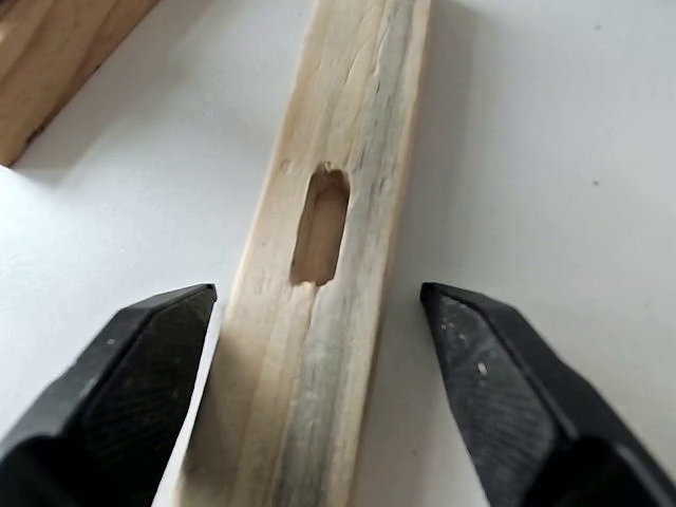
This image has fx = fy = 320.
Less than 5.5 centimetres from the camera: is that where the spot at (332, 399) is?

No

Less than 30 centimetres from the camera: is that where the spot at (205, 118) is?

Yes

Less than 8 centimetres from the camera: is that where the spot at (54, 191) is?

No

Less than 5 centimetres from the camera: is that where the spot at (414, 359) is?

No

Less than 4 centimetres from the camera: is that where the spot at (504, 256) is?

No

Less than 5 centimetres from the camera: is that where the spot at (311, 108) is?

No

